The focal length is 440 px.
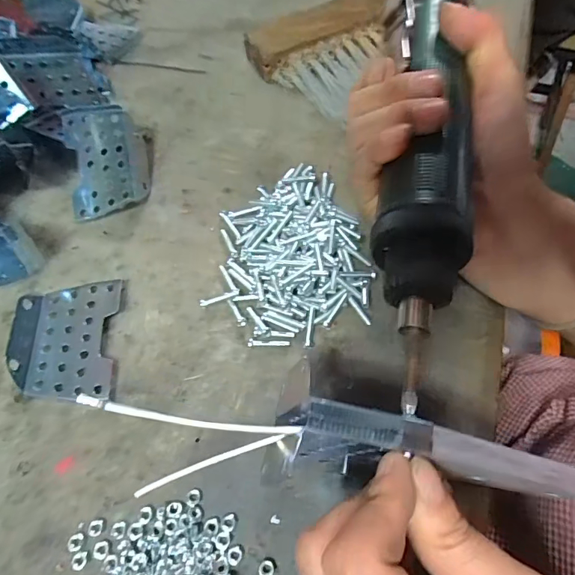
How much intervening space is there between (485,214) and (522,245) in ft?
0.08

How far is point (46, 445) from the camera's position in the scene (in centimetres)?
21.9

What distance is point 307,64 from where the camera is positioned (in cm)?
33.7

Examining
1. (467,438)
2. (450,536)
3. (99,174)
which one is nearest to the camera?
(450,536)

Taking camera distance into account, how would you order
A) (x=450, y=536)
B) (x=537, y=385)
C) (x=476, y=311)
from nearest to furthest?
1. (x=450, y=536)
2. (x=476, y=311)
3. (x=537, y=385)

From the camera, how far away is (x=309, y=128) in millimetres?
322

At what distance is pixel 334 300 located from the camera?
9.68 inches

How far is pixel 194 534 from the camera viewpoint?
19.4 cm

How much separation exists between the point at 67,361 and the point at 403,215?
0.19m

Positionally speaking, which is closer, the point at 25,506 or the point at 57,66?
the point at 25,506

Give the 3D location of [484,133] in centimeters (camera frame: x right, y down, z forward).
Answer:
(9.4, -7.3, 21.3)

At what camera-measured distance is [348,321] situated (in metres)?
0.25

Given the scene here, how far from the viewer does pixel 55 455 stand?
216 millimetres

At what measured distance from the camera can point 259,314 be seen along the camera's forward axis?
0.25m

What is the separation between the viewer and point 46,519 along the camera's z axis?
203 millimetres

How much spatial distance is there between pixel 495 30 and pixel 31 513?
0.31m

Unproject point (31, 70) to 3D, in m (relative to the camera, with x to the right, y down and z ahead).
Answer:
(-0.176, -0.148, 0.314)

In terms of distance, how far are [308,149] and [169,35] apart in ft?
0.57

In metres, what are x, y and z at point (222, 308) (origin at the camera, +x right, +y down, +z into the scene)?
(-0.037, 0.013, 0.253)

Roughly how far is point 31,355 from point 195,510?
12.3 centimetres

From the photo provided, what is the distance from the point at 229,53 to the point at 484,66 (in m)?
0.22

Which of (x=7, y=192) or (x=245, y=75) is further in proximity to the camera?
(x=245, y=75)
